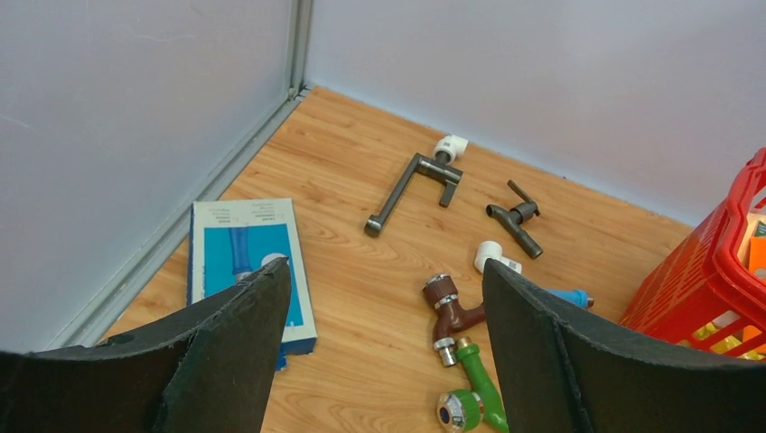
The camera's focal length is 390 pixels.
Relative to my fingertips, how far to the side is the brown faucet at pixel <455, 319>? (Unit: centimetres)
For the brown faucet at pixel <455, 319>: 7.6 cm right.

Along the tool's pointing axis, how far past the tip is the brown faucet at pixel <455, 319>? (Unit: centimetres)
It's 11.2 cm.

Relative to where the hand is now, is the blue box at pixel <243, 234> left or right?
Going by the photo, left.

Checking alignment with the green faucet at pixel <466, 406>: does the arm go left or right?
My answer: right.

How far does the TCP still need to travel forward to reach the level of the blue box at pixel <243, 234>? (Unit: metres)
0.183 m along the approach axis.

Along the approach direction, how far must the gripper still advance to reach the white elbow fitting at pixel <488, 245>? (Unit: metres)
It's 0.226 m.

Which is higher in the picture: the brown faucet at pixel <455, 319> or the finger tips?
In the picture, the finger tips appear higher than the brown faucet at pixel <455, 319>.

